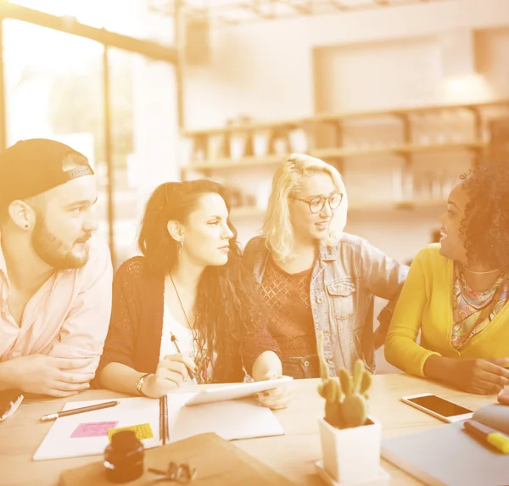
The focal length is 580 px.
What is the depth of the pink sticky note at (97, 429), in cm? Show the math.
Edge pixels: (70, 437), (118, 422)
Actual size across the line of sight ≈ 9.9 cm
Size in the image = √((118 - 70)² + (437 - 422)²) = 50 px
Depth = focal length · actual size / size in the image = 580 · 9.9 / 50 = 114.8 cm
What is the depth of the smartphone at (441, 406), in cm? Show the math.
Edge pixels: (408, 395), (466, 419)
Actual size across the line of sight ≈ 13.1 cm
Size in the image = √((466 - 408)² + (419 - 395)²) = 63 px
Depth = focal length · actual size / size in the image = 580 · 13.1 / 63 = 120.6 cm
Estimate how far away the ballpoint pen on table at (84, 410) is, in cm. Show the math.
Edge pixels: (40, 419), (118, 401)
Actual size across the line of sight ≈ 16.9 cm
Size in the image = √((118 - 40)² + (419 - 401)²) = 80 px
Depth = focal length · actual size / size in the image = 580 · 16.9 / 80 = 122.5 cm
